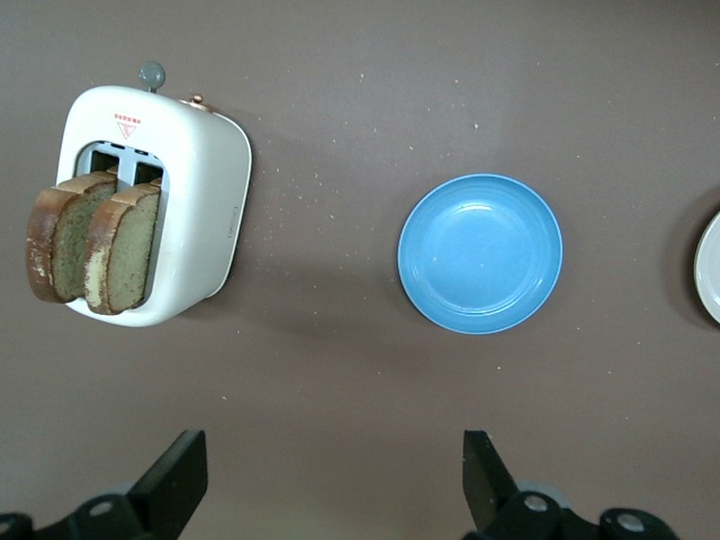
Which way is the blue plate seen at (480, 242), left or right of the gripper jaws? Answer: Right.
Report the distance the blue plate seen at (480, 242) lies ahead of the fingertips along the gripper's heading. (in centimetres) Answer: 38.4 centimetres.
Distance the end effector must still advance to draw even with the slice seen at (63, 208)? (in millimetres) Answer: 178 millimetres.
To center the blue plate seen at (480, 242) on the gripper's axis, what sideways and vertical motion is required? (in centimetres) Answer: Right by 15.5 centimetres; up by 6.9 centimetres.
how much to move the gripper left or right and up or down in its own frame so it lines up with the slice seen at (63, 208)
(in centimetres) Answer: Left by 22.2 centimetres; up by 9.8 centimetres.
